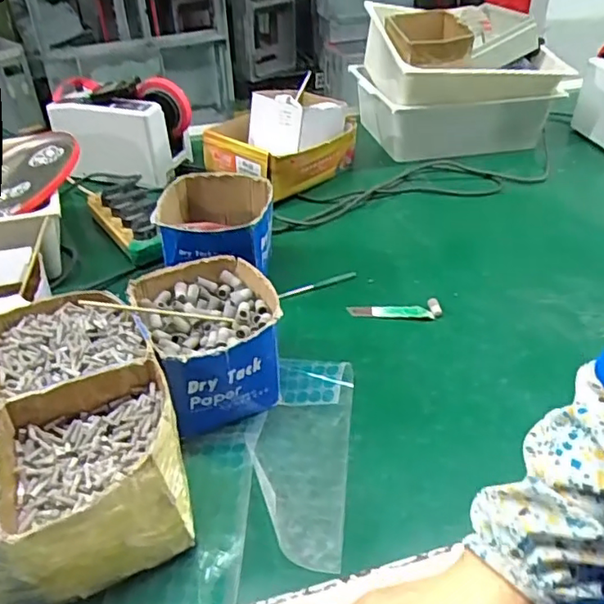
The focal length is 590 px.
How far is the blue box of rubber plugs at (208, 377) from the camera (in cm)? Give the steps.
Endpoints: (186, 261), (244, 418)
Physical size ≈ 18.2 cm
Size in the image = √((244 − 186)² + (418 − 261)²) = 167 px
Distance = focal length × physical size ÷ size in the image = 590 × 18.2 ÷ 167 = 64.3 cm
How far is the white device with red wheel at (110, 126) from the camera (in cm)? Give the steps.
Endpoints: (48, 118), (191, 118)
Physical size ≈ 25.2 cm
Size in the image = 191 − 48 = 143 px
Distance = focal length × physical size ÷ size in the image = 590 × 25.2 ÷ 143 = 104.0 cm
